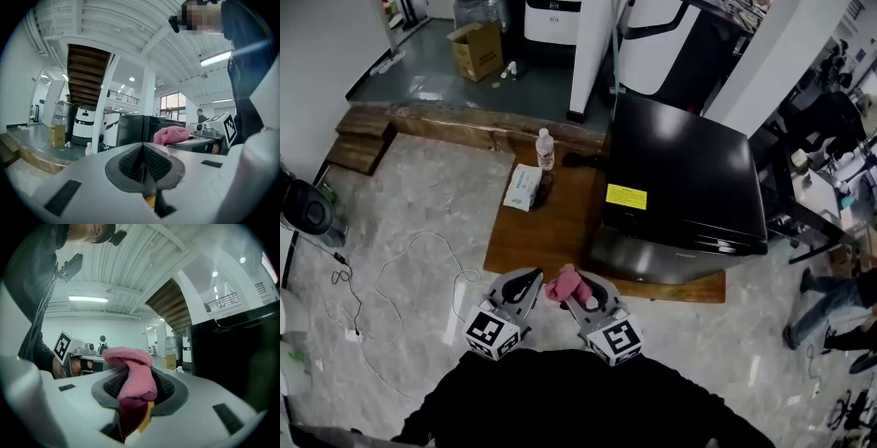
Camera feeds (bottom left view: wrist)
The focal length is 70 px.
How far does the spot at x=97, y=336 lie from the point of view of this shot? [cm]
About 253.9 cm

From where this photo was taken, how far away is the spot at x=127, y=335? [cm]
About 327.3 cm

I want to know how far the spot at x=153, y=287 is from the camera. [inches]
About 62.5 in

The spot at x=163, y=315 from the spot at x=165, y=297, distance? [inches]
About 31.1 in

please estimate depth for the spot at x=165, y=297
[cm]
About 202.8 cm

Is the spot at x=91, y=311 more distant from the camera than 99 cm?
Yes

